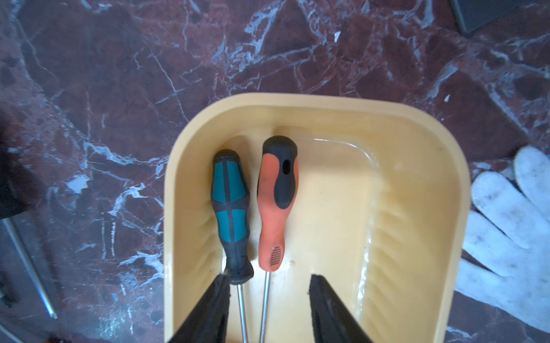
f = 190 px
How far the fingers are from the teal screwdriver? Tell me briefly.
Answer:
60 mm.
